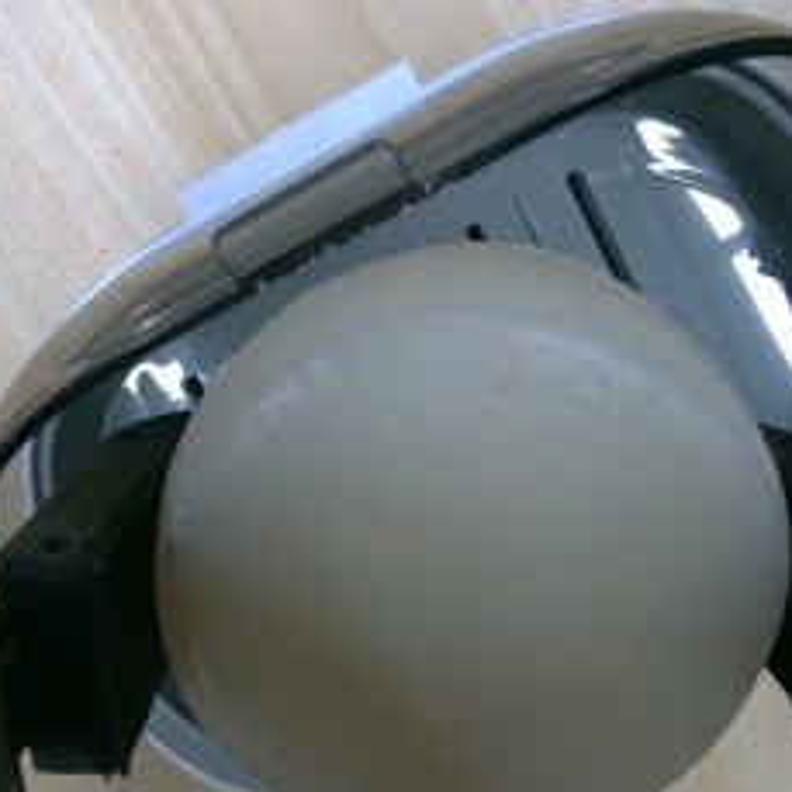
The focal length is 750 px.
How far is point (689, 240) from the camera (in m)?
0.12
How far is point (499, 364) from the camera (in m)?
0.07
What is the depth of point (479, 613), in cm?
7.3
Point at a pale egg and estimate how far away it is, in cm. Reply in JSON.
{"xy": [475, 527], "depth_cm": 7.0}
